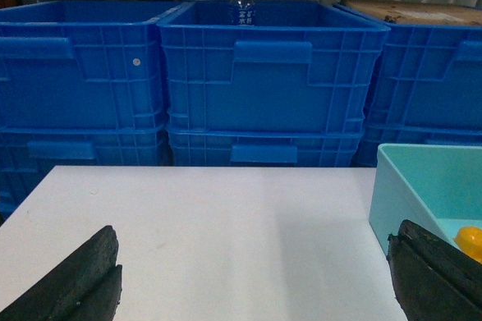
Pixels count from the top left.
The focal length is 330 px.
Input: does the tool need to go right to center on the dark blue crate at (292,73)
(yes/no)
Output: yes
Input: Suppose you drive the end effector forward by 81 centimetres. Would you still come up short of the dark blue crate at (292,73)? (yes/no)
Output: no
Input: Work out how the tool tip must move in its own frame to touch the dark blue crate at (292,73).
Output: right 8.5 centimetres; down 6.1 centimetres; forward 39.7 centimetres
